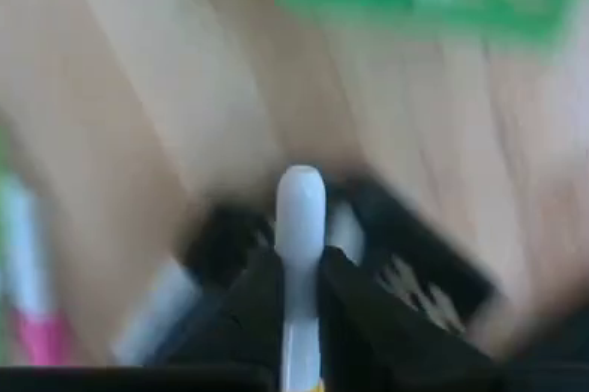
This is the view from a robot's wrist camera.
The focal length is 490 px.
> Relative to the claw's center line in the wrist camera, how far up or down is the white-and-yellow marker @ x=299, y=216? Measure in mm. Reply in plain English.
15 mm up relative to the gripper axis.
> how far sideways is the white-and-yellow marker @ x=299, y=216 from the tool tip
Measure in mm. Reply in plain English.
Probably 2 mm left.
